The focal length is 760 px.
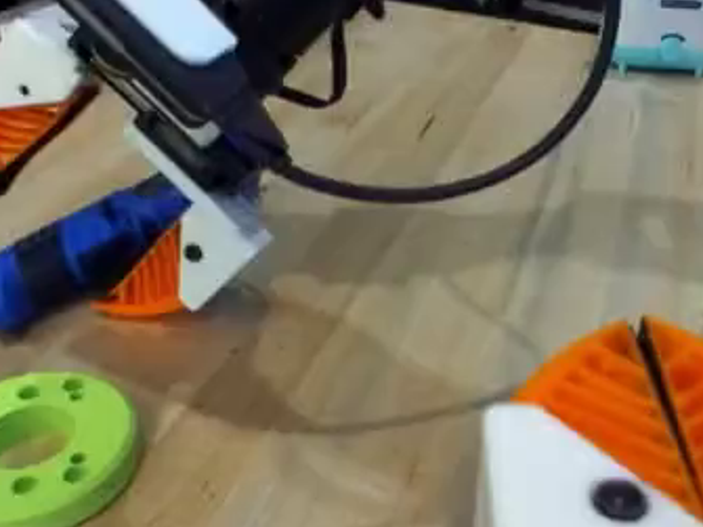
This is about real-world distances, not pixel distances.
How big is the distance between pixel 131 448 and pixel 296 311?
0.136 meters

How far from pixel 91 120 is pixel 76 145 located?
0.049 metres

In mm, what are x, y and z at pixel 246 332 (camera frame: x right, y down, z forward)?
(-58, 39, 441)

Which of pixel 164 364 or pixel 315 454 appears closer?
pixel 315 454

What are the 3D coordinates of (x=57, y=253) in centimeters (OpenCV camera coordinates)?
(-16.0, -0.5, 44.9)

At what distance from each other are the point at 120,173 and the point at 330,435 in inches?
12.23

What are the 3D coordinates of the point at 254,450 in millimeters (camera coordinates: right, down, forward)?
(-45, 89, 367)

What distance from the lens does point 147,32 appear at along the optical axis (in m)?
0.291

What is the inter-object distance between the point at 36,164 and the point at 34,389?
272 mm

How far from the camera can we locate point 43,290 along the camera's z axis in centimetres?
44.2

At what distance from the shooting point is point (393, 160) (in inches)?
24.43

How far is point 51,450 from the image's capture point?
14.46 inches

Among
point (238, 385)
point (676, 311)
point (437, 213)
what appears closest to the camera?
point (238, 385)

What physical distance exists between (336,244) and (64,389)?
199mm

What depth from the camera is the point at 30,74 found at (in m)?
0.415

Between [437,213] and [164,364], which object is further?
[437,213]

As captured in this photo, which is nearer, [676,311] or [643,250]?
[676,311]

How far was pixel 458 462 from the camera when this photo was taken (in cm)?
35.8

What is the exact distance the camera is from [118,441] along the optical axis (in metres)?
0.349

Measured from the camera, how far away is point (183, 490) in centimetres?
34.9

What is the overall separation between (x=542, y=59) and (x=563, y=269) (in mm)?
408

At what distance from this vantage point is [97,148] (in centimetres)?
62.8

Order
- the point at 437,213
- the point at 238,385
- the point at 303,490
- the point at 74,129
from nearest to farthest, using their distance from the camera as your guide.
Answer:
the point at 303,490, the point at 238,385, the point at 437,213, the point at 74,129
